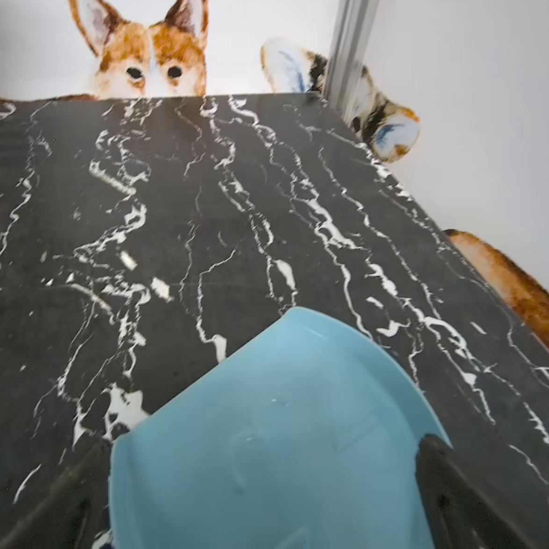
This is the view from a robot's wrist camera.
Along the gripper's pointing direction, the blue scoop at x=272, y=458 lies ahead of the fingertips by 0.030 m.
